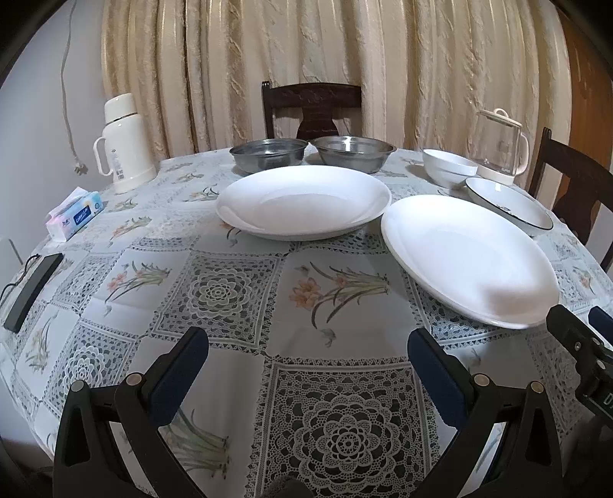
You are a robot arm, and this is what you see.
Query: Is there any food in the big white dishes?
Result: No, they look empty.
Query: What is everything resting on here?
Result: A table with a lace-and-flower patterned cover
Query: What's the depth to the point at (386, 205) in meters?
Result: Looking through the camera, the point at (386, 205) is about 0.229 m away.
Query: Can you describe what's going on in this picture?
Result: A table is laid with large white dishes, metal bowls, smaller white bowls and a clear pitcher, with a white thermos-style jug, a tissue pack and a black handheld device off to the left. Dark wooden chairs stand around it and pale curtains hang behind. Black gripper fingers reach in from the bottom and right edges.
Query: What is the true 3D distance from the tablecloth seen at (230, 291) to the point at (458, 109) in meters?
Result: distance from the tablecloth seen at (230, 291) to the point at (458, 109) is roughly 0.999 m
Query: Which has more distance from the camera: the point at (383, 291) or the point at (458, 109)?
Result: Comparing the point at (383, 291) and the point at (458, 109), the more distant object is the point at (458, 109).
